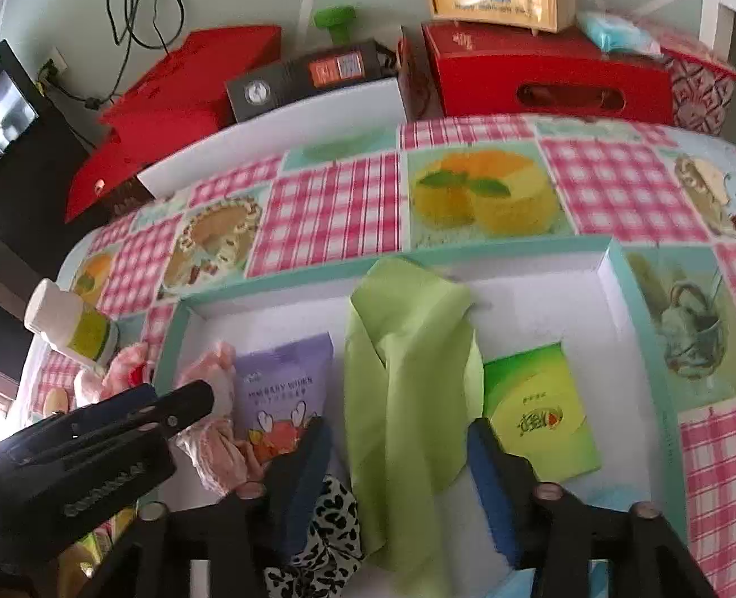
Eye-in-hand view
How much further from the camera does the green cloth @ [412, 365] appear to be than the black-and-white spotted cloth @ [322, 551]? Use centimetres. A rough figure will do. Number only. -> 5
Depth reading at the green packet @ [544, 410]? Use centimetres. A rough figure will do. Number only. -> 13
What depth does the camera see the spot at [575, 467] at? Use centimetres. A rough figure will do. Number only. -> 11
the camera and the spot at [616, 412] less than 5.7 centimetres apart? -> No.
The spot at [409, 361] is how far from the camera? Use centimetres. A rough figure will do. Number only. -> 16
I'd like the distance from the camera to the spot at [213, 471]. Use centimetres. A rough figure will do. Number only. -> 14
